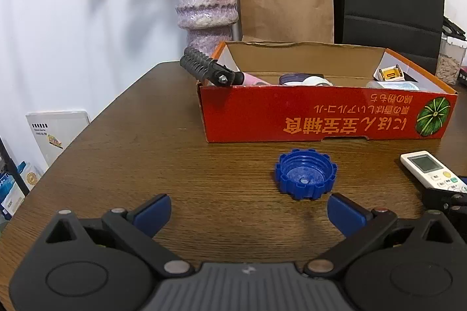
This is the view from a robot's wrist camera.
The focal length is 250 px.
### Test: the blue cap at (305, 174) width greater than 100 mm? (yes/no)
No

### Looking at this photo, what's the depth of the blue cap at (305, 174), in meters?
Roughly 0.215 m

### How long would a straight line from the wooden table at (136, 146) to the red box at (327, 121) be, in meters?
Roughly 0.222 m

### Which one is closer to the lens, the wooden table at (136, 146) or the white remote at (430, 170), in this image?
The white remote

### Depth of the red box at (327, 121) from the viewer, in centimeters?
Roughly 25.4 cm

